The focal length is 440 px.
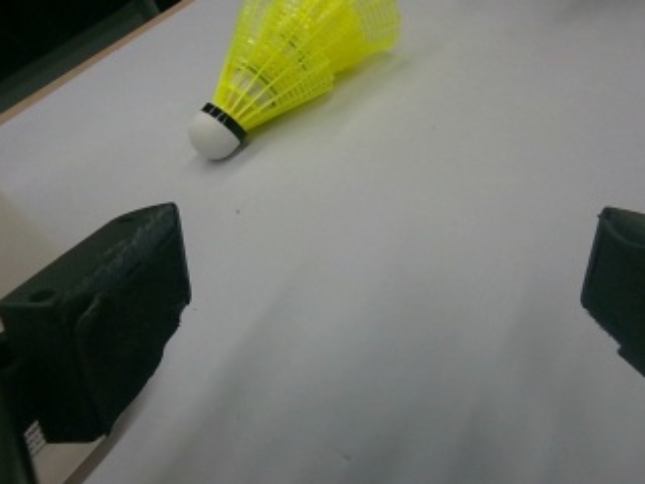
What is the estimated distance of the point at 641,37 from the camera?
21.5 cm

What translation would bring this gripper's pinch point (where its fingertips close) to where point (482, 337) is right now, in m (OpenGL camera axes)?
(0.031, -0.023, -0.021)

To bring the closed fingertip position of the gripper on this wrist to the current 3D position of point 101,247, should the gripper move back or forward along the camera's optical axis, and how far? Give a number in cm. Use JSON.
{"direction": "back", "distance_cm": 3.0}

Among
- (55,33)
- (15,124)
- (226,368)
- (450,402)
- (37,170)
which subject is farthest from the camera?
(55,33)

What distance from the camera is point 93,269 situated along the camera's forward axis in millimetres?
74

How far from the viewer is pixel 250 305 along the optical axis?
0.553 feet

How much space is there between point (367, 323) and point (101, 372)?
0.091m

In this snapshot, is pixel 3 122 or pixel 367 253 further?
pixel 3 122

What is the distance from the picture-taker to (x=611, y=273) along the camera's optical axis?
7.6cm

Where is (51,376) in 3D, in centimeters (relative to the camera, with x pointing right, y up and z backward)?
(-4.1, -2.0, -6.9)

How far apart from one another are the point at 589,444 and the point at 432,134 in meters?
0.147

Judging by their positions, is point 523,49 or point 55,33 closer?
point 523,49

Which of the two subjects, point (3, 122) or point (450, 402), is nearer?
point (450, 402)

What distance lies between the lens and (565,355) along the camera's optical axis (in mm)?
121

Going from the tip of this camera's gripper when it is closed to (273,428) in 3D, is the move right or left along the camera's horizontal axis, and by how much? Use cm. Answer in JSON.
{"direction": "left", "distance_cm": 3.3}

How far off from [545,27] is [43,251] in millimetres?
275

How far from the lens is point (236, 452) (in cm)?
13.1

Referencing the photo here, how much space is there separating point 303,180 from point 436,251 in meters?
0.080

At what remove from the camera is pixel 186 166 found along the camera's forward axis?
0.823 feet

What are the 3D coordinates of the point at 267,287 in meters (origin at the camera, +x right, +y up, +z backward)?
(-0.021, -0.018, -0.172)

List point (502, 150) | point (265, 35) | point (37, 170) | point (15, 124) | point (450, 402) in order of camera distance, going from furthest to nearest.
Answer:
point (15, 124), point (37, 170), point (265, 35), point (502, 150), point (450, 402)

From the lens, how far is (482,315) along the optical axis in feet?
0.449

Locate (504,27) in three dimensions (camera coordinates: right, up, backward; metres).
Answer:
(0.113, 0.133, -0.261)

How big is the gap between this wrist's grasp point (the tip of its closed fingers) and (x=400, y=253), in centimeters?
5.4

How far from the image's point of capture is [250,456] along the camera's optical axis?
0.129 meters

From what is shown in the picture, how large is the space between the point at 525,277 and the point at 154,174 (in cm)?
20.5

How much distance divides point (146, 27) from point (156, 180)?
13.76 inches
